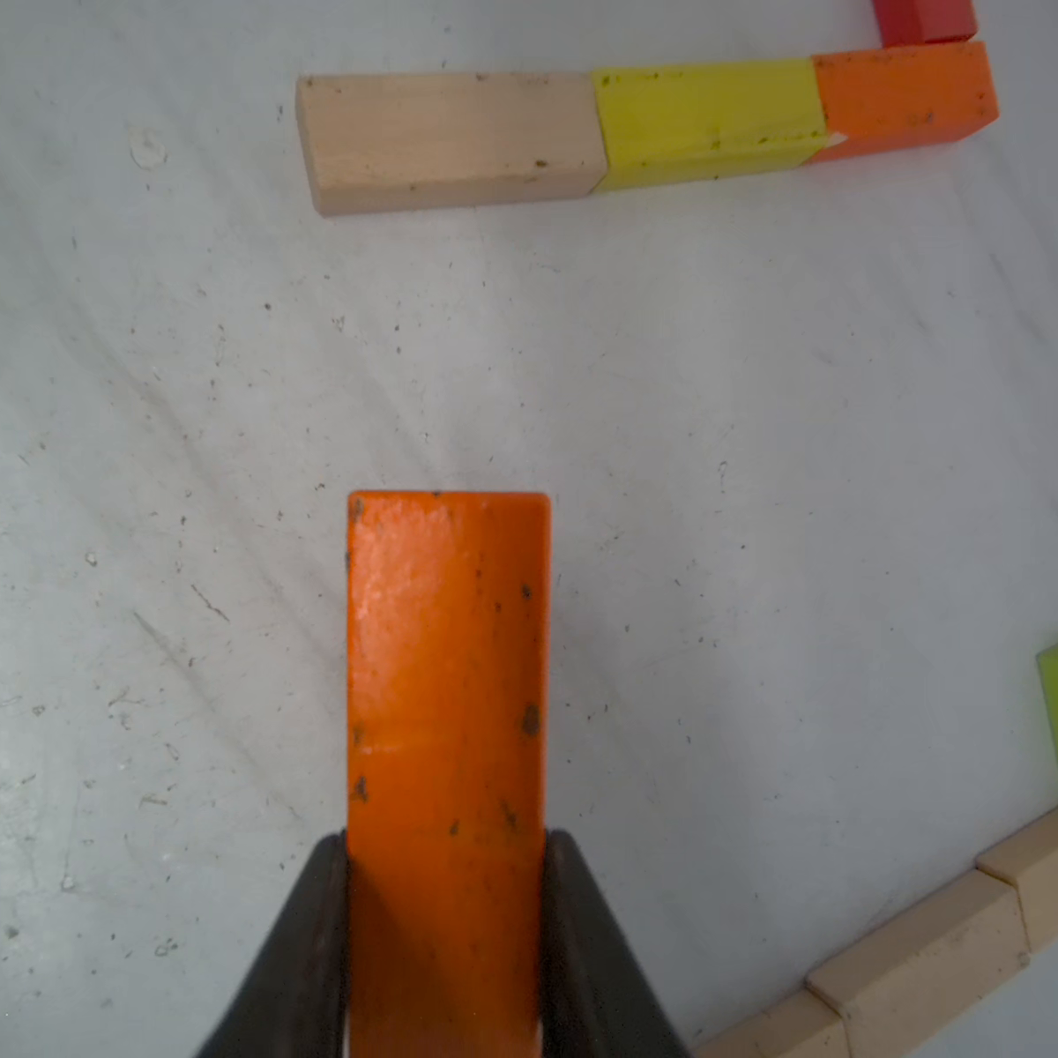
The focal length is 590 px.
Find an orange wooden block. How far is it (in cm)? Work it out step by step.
Pixel: (445, 553)
Endpoints: (347, 774), (543, 774)
Size in the image = 543 − 347 = 196 px
Real size ≈ 2.6 cm
Distance = focal length × real size ÷ size in the image = 590 × 2.6 ÷ 196 = 7.8 cm
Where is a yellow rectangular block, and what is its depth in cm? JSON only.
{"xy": [727, 119], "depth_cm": 19.2}
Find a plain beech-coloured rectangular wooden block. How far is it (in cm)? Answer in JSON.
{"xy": [939, 957], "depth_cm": 20.9}
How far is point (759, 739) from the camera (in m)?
0.206
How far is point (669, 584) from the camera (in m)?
0.198
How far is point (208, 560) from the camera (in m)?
0.159
